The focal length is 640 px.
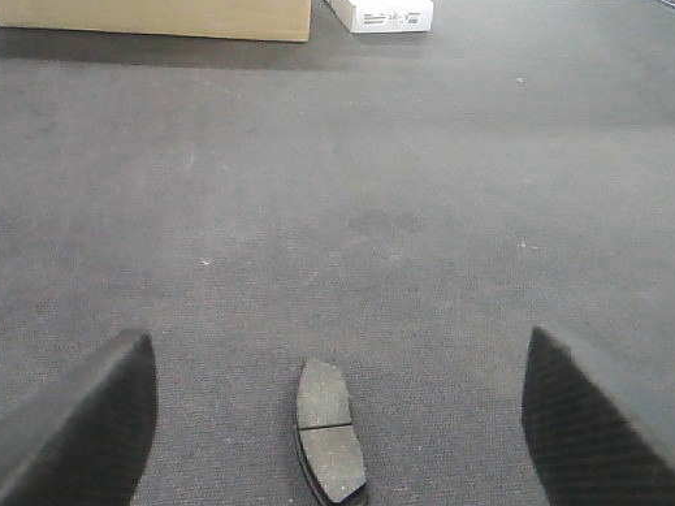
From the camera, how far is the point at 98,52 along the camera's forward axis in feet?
2.845

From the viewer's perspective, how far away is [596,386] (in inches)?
3.75

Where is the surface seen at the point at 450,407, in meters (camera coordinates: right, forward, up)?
(0.072, 0.418, -0.099)

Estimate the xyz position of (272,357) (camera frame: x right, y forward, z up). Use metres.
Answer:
(-0.044, 0.442, -0.070)

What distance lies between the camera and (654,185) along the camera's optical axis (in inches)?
26.58

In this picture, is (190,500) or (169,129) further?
(169,129)

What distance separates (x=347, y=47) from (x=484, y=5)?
1.281 ft

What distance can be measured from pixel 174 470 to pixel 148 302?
14.4 centimetres

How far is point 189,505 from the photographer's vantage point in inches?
14.01

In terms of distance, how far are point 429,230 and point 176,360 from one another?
255 mm

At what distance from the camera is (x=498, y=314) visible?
492 millimetres

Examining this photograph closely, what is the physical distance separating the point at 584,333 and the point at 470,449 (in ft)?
0.482

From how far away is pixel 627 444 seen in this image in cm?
8.6

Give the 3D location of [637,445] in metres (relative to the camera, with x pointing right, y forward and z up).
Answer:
(0.038, 0.083, -0.024)

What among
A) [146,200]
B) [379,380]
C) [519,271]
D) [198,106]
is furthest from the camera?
[198,106]

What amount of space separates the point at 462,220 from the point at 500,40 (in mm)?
562

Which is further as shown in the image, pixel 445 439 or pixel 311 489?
pixel 445 439

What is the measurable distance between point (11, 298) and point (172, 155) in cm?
23.6

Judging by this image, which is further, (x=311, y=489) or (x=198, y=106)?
(x=198, y=106)

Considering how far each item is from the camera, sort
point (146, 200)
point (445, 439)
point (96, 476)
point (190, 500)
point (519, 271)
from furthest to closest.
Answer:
point (146, 200) > point (519, 271) > point (445, 439) > point (190, 500) > point (96, 476)

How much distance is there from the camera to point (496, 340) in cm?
46.9

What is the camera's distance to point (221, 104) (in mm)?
767

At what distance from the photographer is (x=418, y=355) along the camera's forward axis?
452mm
